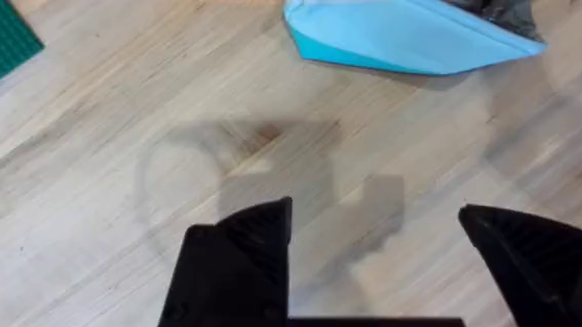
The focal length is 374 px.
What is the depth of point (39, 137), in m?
0.36
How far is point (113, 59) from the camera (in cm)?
36.3
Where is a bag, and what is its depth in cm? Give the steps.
Position in the image: (408, 42)
Edges: (293, 37), (524, 37)
Size in the image = 524 - 293 = 231 px
True size ≈ 21.6 cm
Depth = focal length * true size / size in the image = 374 * 21.6 / 231 = 35.0 cm
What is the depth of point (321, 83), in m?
0.39
